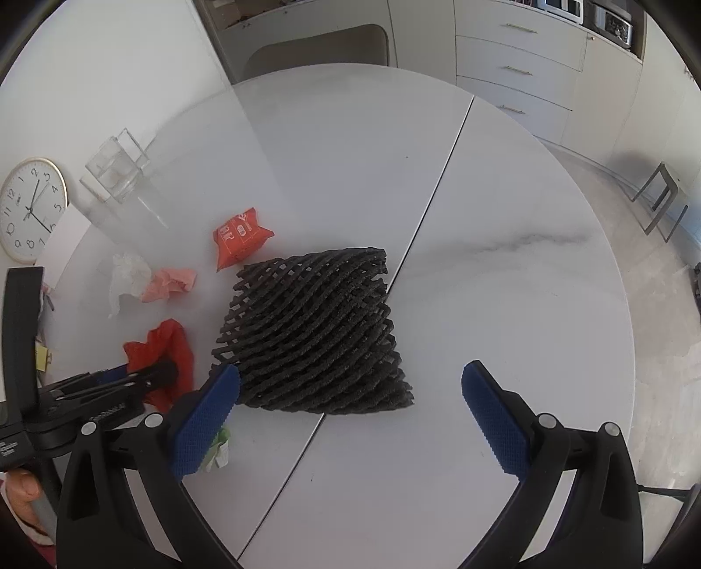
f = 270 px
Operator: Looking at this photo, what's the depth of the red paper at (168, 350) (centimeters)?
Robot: 18 cm
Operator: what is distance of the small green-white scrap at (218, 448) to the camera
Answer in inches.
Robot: 6 in
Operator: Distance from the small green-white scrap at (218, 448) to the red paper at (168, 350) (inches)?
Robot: 3 in
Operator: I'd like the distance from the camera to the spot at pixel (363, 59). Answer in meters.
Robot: 0.44 m
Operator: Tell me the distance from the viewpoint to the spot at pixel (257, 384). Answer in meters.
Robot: 0.15 m
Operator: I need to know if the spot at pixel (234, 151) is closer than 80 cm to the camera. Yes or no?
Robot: yes
